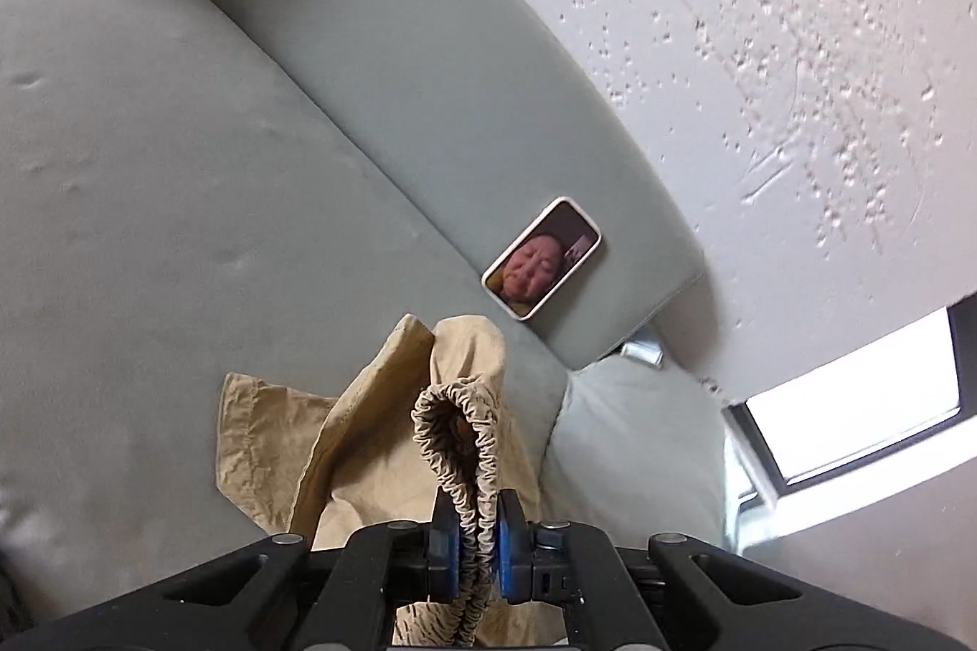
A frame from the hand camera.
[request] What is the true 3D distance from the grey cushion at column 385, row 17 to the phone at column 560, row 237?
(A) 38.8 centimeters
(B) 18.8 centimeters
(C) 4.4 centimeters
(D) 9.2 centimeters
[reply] A
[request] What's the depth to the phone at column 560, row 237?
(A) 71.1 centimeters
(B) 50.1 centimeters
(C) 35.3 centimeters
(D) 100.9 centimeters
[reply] A
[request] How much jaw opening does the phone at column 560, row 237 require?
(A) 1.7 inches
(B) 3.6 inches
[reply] B
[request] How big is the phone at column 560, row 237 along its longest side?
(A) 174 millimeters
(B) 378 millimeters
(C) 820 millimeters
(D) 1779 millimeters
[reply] A
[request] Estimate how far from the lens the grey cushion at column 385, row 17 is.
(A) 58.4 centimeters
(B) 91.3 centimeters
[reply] A
